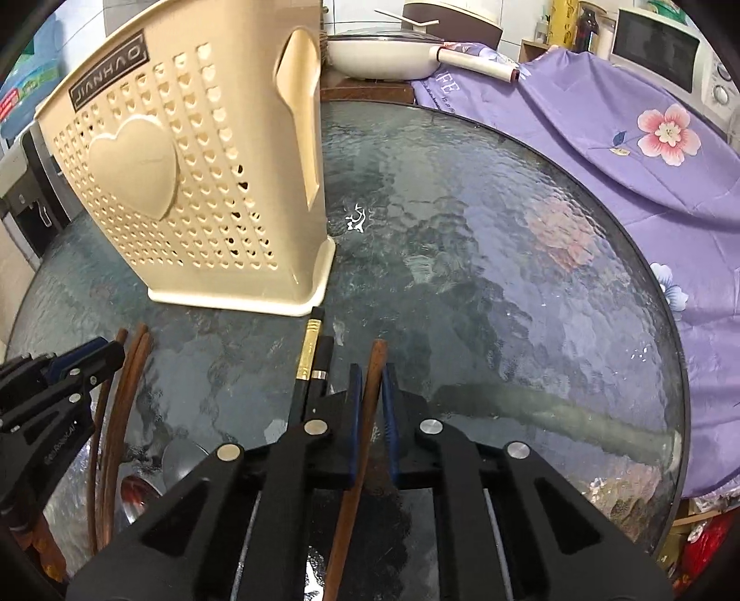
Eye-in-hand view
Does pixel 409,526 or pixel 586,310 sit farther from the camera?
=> pixel 586,310
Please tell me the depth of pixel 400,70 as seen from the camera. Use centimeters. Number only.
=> 47.5
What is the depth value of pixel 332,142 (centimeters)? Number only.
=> 29.2
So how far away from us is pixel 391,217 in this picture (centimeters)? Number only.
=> 20.4
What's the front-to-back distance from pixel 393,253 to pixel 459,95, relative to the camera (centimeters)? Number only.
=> 30.2
